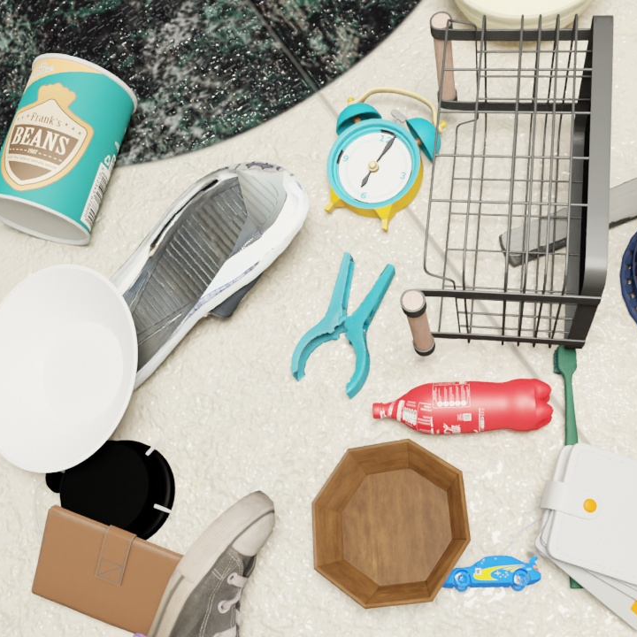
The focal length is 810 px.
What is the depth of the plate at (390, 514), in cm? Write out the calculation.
Edges: (390, 442), (390, 606)
Actual size across the view ≈ 12.7 cm
Size in pixels = 606 - 442 = 164 px
Distance = focal length · actual size / size in pixels = 810 · 12.7 / 164 = 62.7 cm
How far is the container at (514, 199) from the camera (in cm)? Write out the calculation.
Edges: (529, 28), (516, 342)
Actual size across the view ≈ 23.9 cm
Size in pixels = √((529 - 516)² + (342 - 28)²) = 314 px
Distance = focal length · actual size / size in pixels = 810 · 23.9 / 314 = 61.7 cm
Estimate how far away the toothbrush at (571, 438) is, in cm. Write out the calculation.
Edges: (565, 346), (570, 586)
Actual size across the view ≈ 18.8 cm
Size in pixels = √((570 - 565)² + (586 - 346)²) = 240 px
Distance = focal length · actual size / size in pixels = 810 · 18.8 / 240 = 63.5 cm
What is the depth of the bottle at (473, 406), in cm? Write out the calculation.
Edges: (372, 414), (552, 407)
Actual size across the view ≈ 14.4 cm
Size in pixels = √((552 - 372)² + (414 - 407)²) = 180 px
Distance = focal length · actual size / size in pixels = 810 · 14.4 / 180 = 64.8 cm
